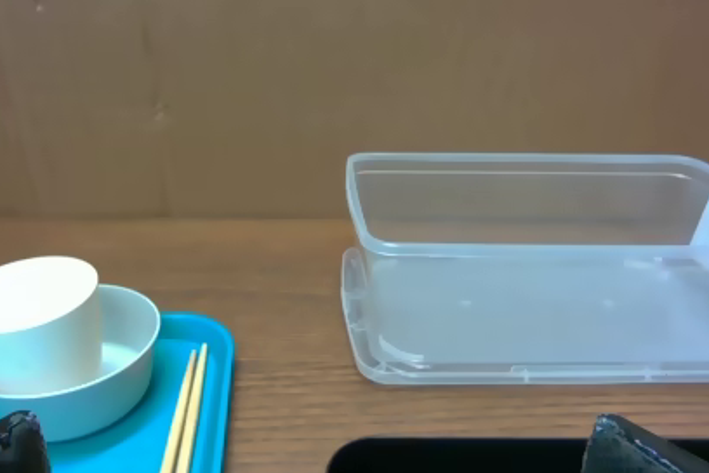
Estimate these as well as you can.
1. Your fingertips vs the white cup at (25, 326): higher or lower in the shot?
In the shot, the fingertips appear lower than the white cup at (25, 326).
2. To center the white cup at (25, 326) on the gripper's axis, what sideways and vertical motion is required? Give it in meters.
The gripper should go 0.153 m to the left and 0.095 m down.
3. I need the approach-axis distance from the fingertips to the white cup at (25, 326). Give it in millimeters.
Something like 177 mm.
